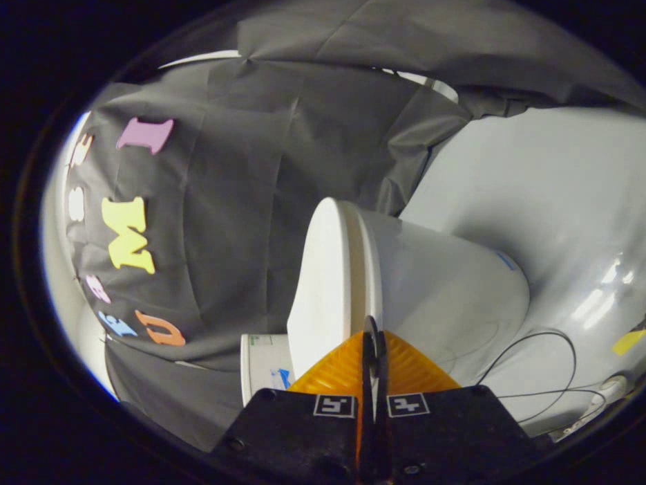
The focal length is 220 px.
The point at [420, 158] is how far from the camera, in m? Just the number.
0.82
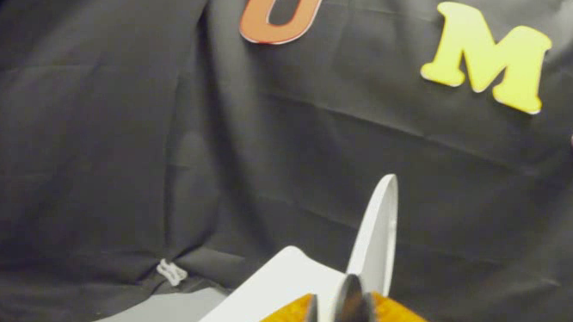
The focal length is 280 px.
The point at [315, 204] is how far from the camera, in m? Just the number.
1.01
